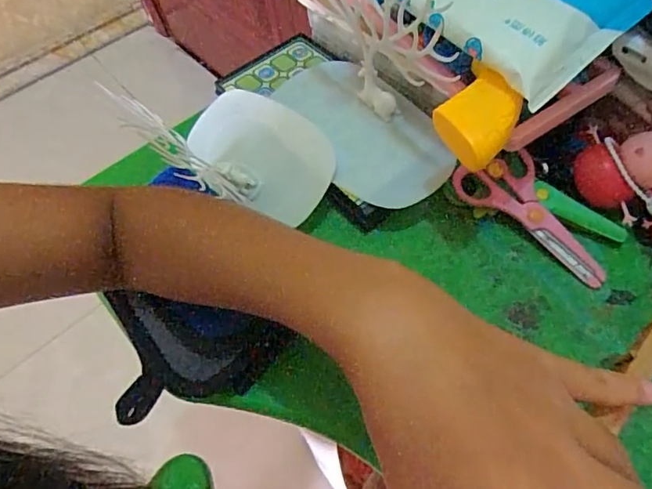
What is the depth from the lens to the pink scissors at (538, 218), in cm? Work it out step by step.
Opposite edges: (452, 173), (605, 279)
Real size parallel to the image plane ≈ 13.3 cm
Size in pixels = √((605 − 452)² + (279 − 173)²) = 186 px
Focal length ≈ 520 px
Distance from the camera = focal length × real size / size in pixels = 520 × 13.3 / 186 = 37.2 cm
